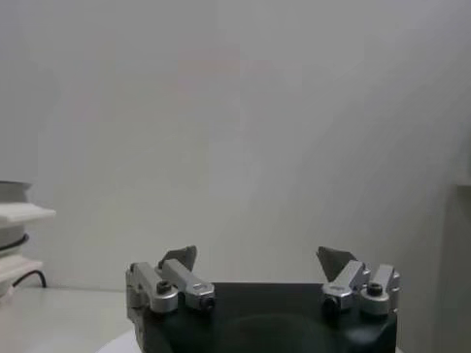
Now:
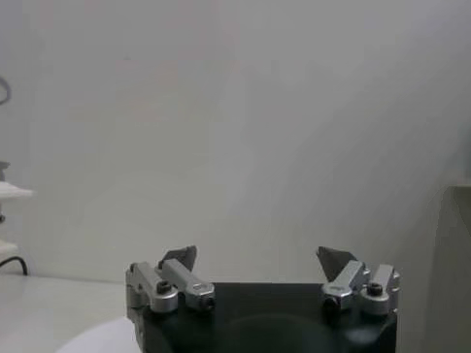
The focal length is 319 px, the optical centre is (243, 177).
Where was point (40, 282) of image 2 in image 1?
[58, 294]
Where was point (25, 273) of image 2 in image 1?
[44, 286]
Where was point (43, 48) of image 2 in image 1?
[52, 66]
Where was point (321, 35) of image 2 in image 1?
[322, 43]
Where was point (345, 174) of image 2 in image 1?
[350, 177]
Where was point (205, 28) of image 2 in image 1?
[208, 41]
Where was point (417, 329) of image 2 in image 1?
[427, 327]
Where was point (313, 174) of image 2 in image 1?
[319, 179]
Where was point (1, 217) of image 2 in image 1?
[25, 236]
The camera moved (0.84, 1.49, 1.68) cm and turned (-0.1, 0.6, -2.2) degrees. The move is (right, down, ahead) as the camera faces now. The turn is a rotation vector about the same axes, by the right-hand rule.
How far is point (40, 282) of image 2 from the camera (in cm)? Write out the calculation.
Same point in image 1: (58, 294)
Lens distortion: small
Without the rotation = (58, 294) rotated by (0.1, -0.6, 2.2) degrees = (49, 287)
Disparity in x = 49 - 40 = 9 px, too small to triangulate
Estimated depth: about 60.1 cm
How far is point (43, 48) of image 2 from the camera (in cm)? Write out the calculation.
Same point in image 1: (52, 66)
Lens distortion: small
Without the rotation = (52, 66) rotated by (0.1, -0.6, 2.2) degrees = (52, 57)
Disparity in x = 52 - 43 = 9 px, too small to triangulate
Estimated depth: about 65.1 cm
